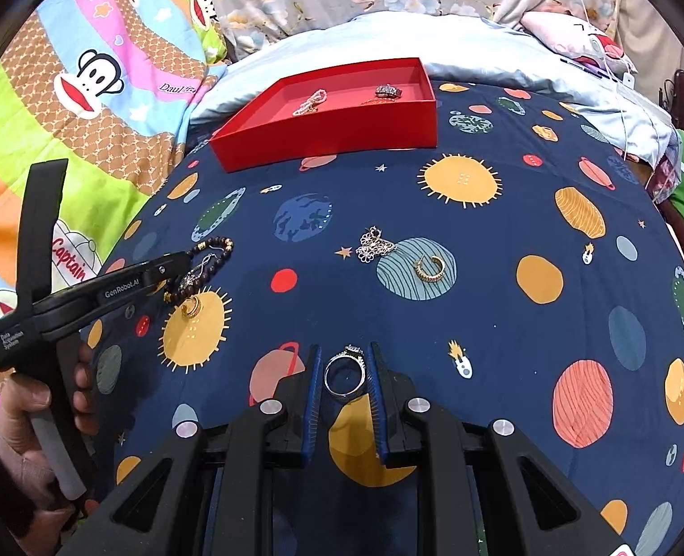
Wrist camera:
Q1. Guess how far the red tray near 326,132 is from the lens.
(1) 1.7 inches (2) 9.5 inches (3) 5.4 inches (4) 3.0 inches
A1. 2

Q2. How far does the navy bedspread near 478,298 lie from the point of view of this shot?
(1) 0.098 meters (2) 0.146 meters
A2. 2

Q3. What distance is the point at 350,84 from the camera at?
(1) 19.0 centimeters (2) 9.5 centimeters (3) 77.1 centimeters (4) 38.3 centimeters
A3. 4

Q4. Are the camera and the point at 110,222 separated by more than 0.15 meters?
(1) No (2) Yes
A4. 2

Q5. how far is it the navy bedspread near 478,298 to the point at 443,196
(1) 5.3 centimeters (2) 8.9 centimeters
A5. 2

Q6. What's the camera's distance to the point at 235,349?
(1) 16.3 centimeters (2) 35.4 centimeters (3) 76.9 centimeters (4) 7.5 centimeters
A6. 1

